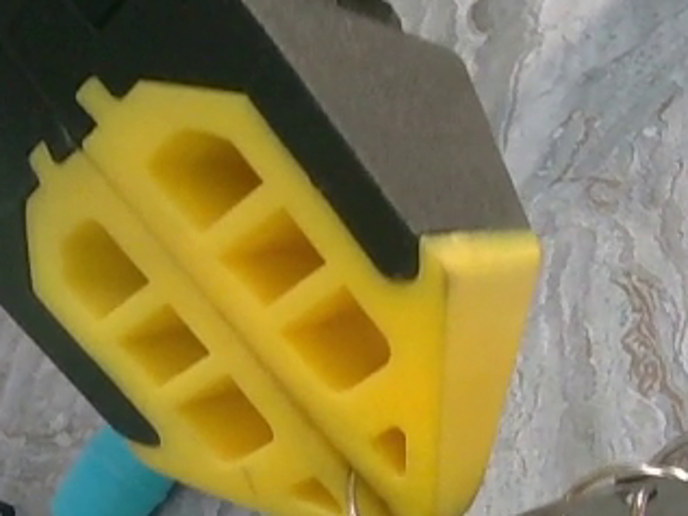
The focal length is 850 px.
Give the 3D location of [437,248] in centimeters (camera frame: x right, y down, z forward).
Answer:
(0.9, -0.1, 8.8)

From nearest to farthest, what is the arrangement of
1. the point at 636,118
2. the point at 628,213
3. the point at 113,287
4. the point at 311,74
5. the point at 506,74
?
the point at 311,74
the point at 113,287
the point at 628,213
the point at 636,118
the point at 506,74

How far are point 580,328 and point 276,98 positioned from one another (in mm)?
261

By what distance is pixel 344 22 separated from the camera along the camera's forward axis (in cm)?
10.1

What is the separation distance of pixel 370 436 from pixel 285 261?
0.02m

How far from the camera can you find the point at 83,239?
0.10m

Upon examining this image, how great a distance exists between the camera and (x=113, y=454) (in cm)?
37.6

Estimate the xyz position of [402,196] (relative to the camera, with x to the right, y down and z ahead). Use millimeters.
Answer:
(6, -6, 88)

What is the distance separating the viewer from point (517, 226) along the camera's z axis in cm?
11.1

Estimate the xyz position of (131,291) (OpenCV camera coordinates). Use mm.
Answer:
(-27, 4, 108)

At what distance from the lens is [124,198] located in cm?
9.5

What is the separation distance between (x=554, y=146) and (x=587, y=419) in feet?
0.43

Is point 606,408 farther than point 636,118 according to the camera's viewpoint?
No

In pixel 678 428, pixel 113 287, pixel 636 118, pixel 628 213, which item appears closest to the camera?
pixel 113 287

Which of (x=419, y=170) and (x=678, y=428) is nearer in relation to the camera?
(x=419, y=170)

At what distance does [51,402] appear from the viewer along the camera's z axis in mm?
502

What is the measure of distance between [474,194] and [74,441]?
416mm

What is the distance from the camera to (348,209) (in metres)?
0.09

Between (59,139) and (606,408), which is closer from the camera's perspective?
(59,139)

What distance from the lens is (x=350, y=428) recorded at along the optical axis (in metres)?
0.10

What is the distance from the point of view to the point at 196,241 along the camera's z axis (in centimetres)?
9.3

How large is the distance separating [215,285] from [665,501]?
0.217ft
